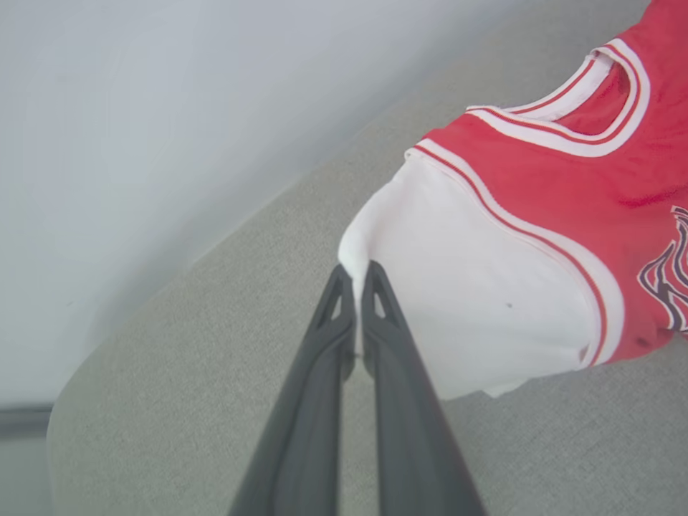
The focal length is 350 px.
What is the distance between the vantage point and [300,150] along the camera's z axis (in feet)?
1.854

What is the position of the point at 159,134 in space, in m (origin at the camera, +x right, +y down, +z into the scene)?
(-0.224, -0.151, 0.438)

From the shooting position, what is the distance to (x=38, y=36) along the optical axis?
1.041ft

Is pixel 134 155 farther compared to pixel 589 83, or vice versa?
pixel 134 155

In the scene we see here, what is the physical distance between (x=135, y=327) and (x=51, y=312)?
24.3 centimetres

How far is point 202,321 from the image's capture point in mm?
378

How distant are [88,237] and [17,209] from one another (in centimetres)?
8.5

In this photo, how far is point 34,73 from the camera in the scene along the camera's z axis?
0.335 m

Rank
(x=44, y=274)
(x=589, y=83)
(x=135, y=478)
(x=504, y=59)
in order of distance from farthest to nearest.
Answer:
(x=44, y=274), (x=504, y=59), (x=135, y=478), (x=589, y=83)

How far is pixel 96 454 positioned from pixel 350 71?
0.554m

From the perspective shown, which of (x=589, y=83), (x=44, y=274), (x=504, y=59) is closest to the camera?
(x=589, y=83)

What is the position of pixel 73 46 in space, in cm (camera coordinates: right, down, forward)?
(-25.8, -20.1, 33.5)

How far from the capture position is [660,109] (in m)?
0.225

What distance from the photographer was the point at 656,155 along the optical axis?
0.722 ft

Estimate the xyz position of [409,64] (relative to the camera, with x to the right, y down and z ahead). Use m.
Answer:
(0.107, -0.316, 0.552)

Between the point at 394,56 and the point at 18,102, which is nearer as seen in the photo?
the point at 18,102

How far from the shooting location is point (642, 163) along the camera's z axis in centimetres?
22.1

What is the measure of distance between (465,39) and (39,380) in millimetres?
945

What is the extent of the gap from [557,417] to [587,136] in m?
0.207

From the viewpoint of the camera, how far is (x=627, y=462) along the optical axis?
0.733 ft

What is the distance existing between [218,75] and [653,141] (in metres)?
0.443

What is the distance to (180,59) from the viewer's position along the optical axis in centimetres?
39.0

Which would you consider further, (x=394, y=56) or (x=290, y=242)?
(x=394, y=56)
